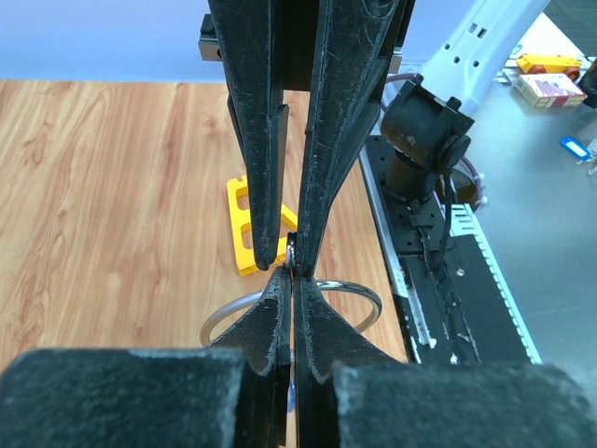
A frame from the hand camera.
Operator: Depth reading at point (x=275, y=92)?
(a) 11.6 cm
(b) 24.0 cm
Robot: a
Operator: Based on this photo, what's the distance between point (x=32, y=137) and point (x=134, y=25)?
(a) 99.5 cm
(b) 23.9 cm
(c) 48.7 cm
(d) 11.7 cm
Robot: b
Operator: 29 cm: is point (x=32, y=137) farther than that from the camera?
(a) No
(b) Yes
Robot: b
Operator: How far back from the lens is point (x=134, y=25)?
(a) 62.9 cm
(b) 32.6 cm
(c) 16.9 cm
(d) 8.7 cm
Robot: a
Operator: I'd like the distance from the camera to point (x=571, y=355).
(a) 82.7 cm
(b) 20.2 cm
(c) 40.9 cm
(d) 10.0 cm
Robot: c
Operator: depth of point (x=553, y=359)
(a) 24.4 cm
(b) 40.5 cm
(c) 67.1 cm
Robot: b
